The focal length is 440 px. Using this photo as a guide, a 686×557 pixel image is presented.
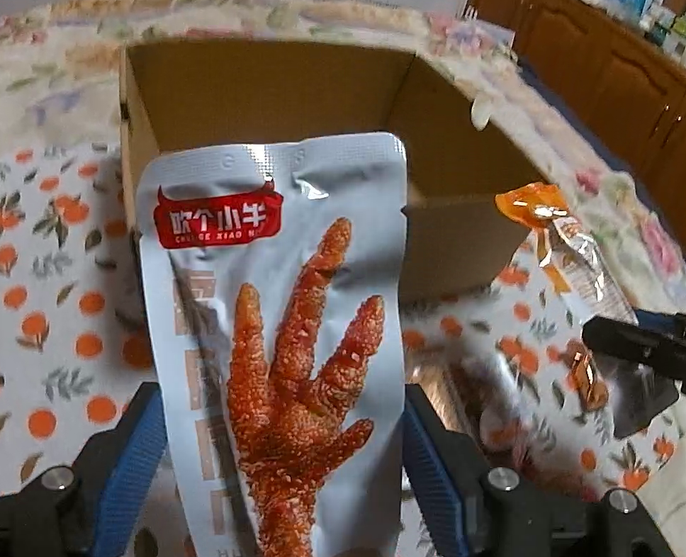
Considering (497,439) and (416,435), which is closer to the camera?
(416,435)

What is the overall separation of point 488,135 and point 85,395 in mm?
389

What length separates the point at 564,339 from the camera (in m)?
0.396

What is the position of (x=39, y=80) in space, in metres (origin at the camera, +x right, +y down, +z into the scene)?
(-0.455, -0.311, 0.498)

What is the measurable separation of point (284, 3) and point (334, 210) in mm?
949

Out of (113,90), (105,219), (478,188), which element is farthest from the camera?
(113,90)

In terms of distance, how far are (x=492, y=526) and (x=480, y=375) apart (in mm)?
272

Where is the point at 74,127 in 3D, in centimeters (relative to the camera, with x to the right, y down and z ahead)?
(-32.8, -19.2, 44.4)

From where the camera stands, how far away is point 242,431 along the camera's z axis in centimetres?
10.3

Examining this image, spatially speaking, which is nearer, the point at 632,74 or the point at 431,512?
the point at 431,512

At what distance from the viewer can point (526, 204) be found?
0.253 m

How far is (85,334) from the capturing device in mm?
269

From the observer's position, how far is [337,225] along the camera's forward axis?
0.107 m

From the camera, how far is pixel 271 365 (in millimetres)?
105

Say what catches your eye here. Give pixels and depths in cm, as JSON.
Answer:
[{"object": "silver-blue chicken-foot packet", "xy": [279, 378], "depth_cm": 10.5}, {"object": "bedspread", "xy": [3, 319], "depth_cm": 25.2}, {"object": "open brown cardboard box", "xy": [456, 241], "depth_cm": 30.0}]

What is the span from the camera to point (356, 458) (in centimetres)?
10.9

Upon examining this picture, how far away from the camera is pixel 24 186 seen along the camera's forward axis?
33.5 cm

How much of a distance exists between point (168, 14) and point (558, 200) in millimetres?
821
